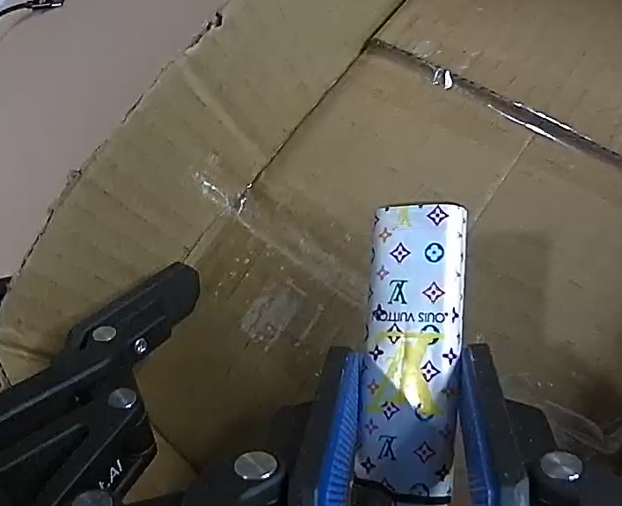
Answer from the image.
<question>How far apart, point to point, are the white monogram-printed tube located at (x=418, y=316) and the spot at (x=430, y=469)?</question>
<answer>1.3 in</answer>
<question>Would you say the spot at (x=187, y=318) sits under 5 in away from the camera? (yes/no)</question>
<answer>no</answer>
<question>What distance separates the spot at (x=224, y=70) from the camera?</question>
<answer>6.5 in</answer>
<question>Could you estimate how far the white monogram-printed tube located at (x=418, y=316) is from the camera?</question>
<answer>4.6 in</answer>
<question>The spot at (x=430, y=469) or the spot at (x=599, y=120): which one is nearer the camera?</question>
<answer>the spot at (x=430, y=469)</answer>
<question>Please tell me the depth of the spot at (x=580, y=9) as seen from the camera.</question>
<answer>6.9 in</answer>
